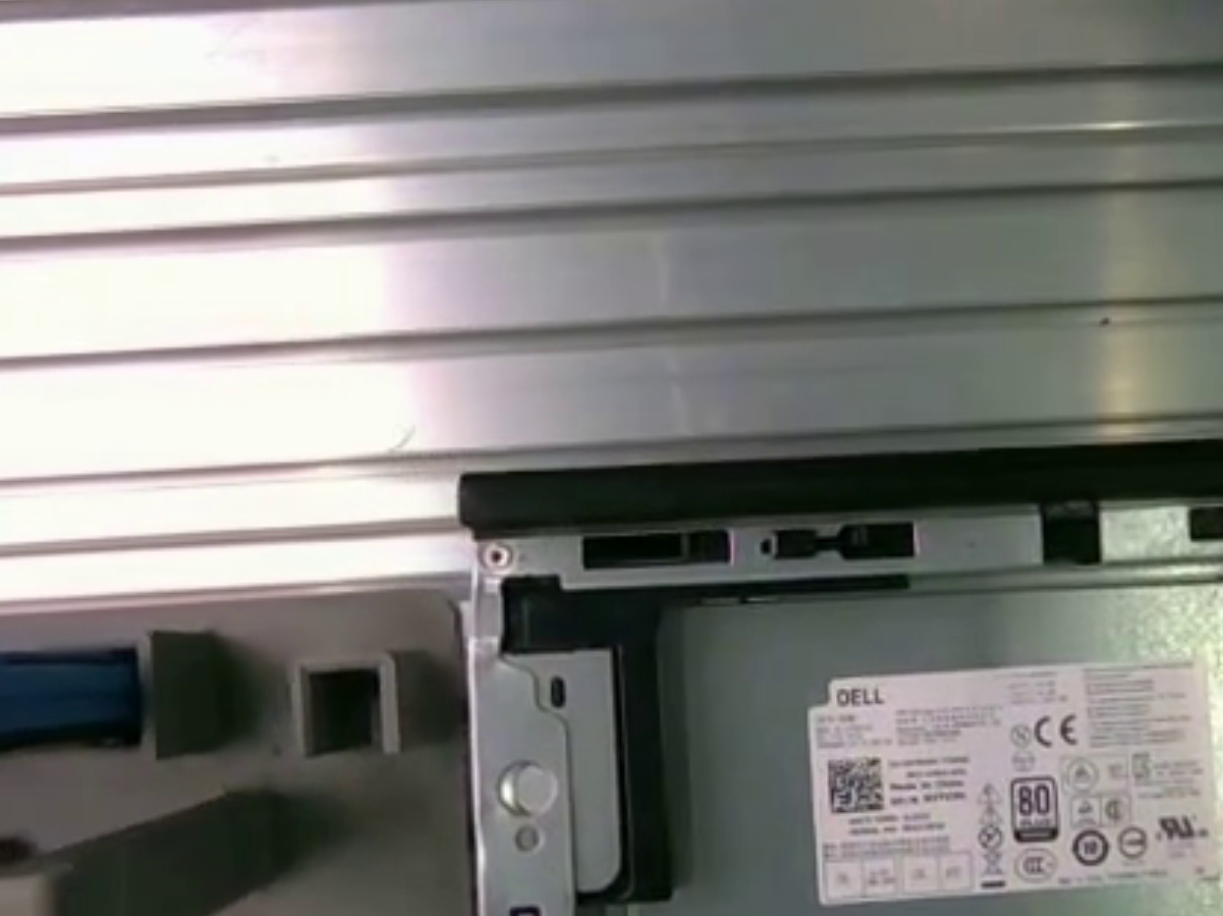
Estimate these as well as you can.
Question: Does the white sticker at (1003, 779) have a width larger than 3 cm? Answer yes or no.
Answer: Yes

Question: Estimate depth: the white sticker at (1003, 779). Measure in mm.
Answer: ~221 mm

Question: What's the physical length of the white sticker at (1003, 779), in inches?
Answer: ~3.0 in

